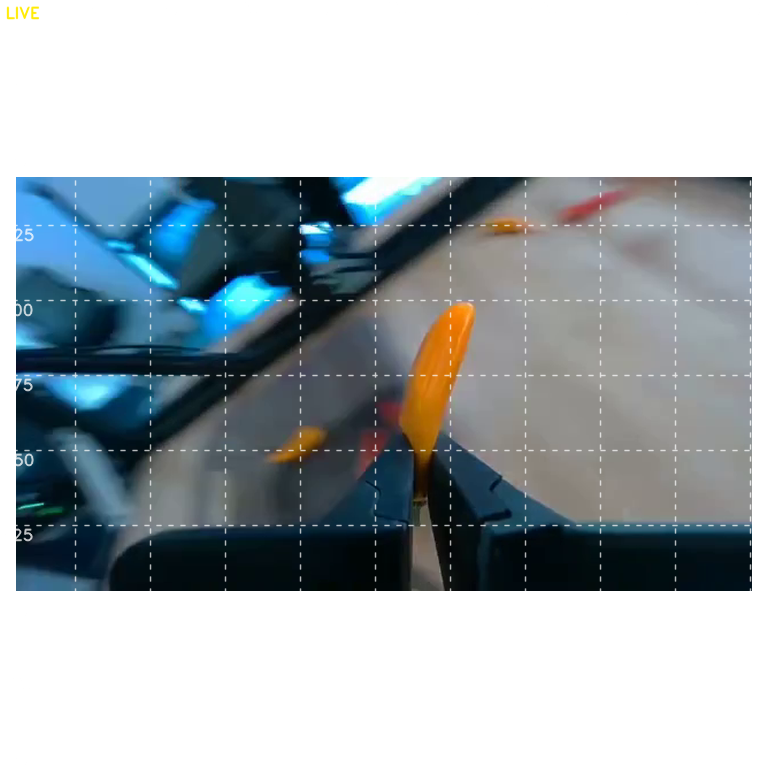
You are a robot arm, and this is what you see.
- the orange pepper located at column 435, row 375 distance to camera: 97 millimeters
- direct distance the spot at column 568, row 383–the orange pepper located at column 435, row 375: 214 millimeters
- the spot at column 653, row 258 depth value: 298 millimeters
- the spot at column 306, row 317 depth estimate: 492 millimeters
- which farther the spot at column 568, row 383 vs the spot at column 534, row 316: the spot at column 534, row 316
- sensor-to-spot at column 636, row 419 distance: 236 millimeters
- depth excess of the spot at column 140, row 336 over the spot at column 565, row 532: 3034 millimeters
